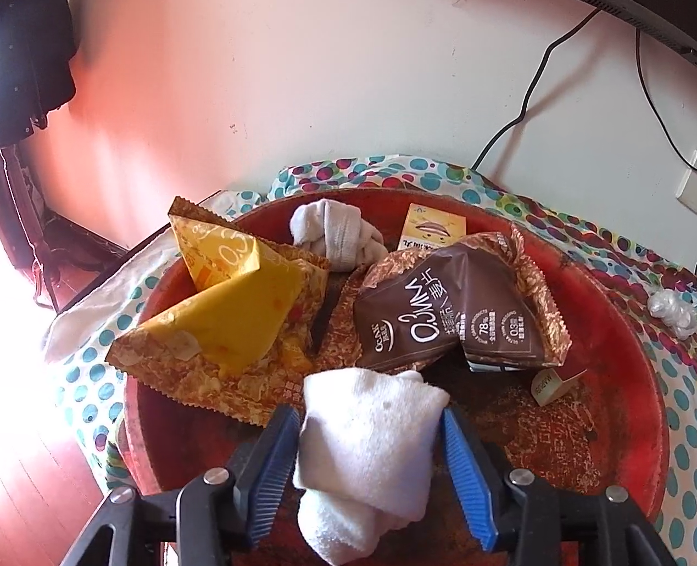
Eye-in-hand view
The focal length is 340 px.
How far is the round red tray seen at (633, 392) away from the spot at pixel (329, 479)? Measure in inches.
8.4 in
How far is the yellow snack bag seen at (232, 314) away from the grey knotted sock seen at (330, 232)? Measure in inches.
4.3 in
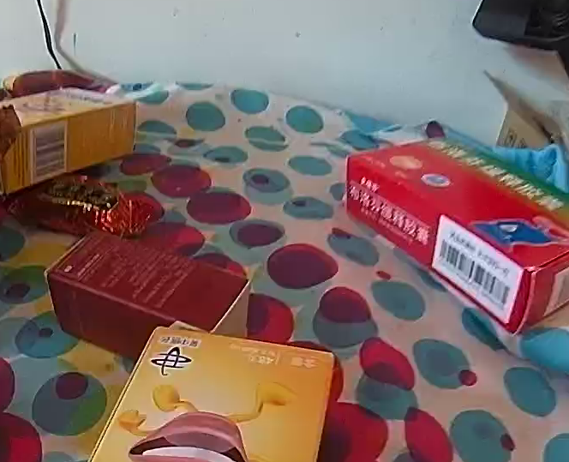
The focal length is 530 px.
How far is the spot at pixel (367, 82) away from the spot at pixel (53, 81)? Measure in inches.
8.4 in
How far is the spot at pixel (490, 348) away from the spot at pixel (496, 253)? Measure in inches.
1.6 in
